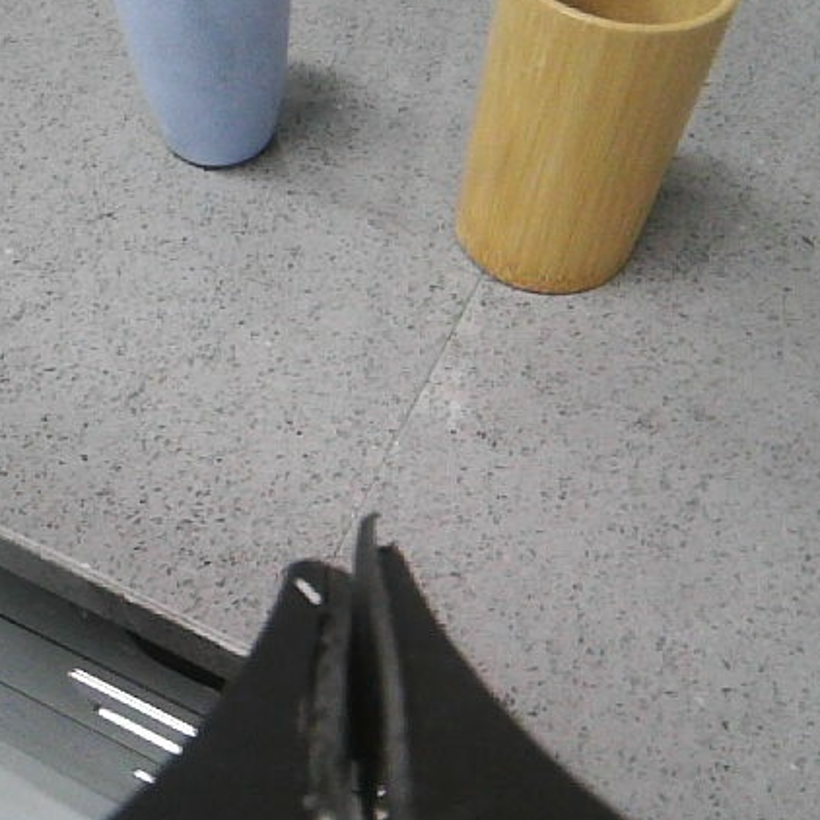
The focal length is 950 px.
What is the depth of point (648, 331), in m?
0.401
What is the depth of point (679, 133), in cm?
35.8
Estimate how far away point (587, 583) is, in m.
0.335
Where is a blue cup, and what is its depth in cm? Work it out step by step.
Pixel: (205, 32)
Edges: (129, 45), (286, 45)
Size in pixels = 286 - 129 = 157 px
Physical size: about 6.6 cm
Distance = focal length * physical size / size in pixels = 950 * 6.6 / 157 = 39.9 cm
